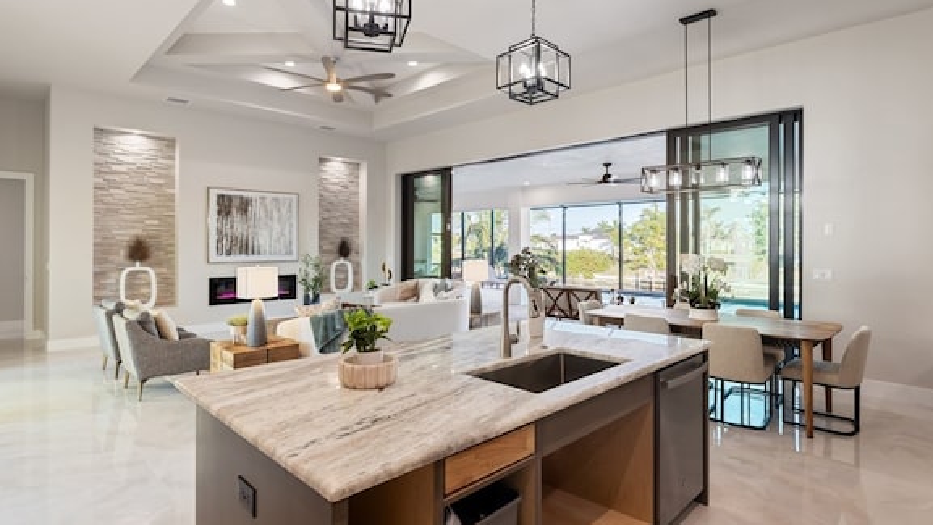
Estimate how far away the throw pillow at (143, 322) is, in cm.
440.2
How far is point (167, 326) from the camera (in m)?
4.637
